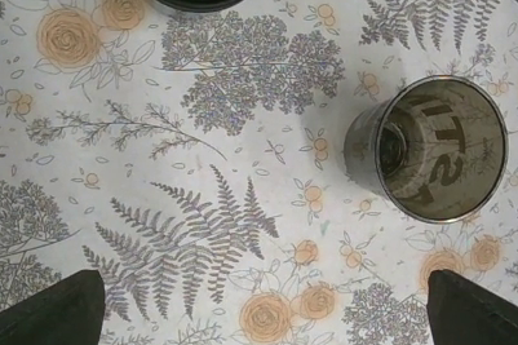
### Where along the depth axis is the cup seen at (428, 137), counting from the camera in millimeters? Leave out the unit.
414

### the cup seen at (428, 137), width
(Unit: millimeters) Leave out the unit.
94

